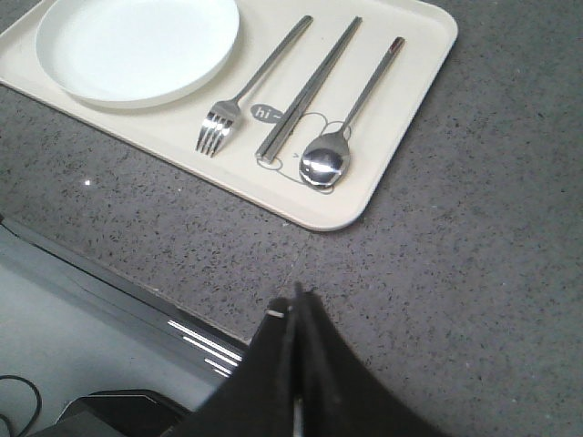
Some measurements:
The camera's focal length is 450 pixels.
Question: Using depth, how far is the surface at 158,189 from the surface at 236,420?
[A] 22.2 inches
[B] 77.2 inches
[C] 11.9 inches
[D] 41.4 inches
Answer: C

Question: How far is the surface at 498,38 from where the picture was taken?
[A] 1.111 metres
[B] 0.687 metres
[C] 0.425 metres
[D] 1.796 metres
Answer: C

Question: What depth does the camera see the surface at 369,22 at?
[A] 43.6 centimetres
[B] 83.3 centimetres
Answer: A

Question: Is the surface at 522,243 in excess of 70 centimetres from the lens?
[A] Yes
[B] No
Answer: B

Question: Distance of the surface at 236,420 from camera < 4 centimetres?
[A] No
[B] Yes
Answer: A

